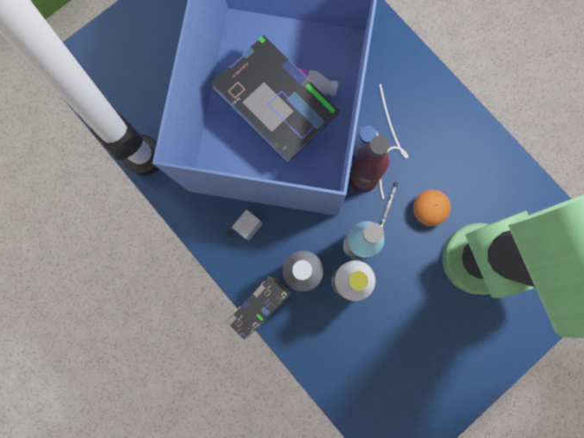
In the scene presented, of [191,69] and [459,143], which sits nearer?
[191,69]

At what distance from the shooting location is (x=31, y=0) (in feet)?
6.22

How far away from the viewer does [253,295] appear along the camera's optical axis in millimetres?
750

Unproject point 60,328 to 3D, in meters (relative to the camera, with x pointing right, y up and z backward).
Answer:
(-0.870, -0.414, -1.839)

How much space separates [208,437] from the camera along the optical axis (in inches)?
69.41

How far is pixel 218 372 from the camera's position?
179.3 centimetres

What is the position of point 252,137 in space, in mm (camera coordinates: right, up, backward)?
(-79, 164, -965)

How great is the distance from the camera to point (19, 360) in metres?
1.83

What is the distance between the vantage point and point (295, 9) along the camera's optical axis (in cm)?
95.9

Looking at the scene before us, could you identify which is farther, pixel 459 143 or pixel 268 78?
pixel 459 143

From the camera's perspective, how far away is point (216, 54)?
0.98m

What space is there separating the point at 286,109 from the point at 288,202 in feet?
0.57

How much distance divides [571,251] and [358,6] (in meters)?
0.69

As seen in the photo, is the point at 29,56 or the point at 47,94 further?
the point at 47,94

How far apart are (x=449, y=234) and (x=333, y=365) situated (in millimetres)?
342

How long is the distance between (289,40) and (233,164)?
0.29 metres

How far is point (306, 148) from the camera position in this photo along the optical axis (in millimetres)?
957
